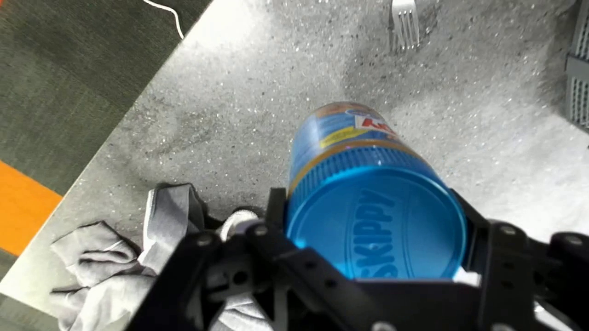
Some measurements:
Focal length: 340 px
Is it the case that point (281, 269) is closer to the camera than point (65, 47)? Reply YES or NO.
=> YES
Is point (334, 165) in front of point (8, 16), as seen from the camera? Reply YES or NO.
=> YES
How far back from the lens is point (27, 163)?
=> about 1478 millimetres
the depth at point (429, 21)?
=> about 337 millimetres
